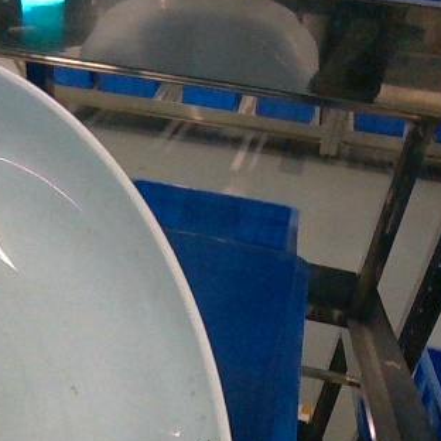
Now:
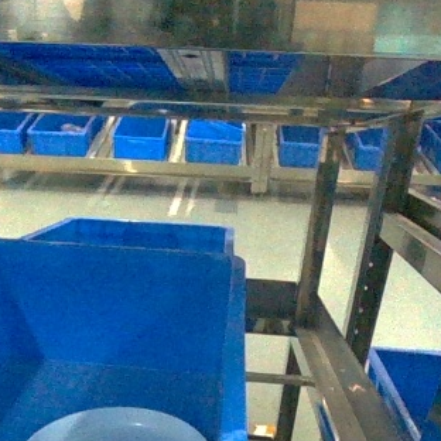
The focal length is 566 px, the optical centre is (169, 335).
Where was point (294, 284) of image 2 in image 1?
[354, 275]
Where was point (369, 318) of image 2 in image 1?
[428, 323]
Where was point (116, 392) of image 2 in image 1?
hidden
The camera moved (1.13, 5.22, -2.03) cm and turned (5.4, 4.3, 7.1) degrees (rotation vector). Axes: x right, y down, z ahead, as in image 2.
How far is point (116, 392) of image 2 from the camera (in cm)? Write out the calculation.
In image 1: hidden, so can't triangulate
Depth ≈ 68.8 cm
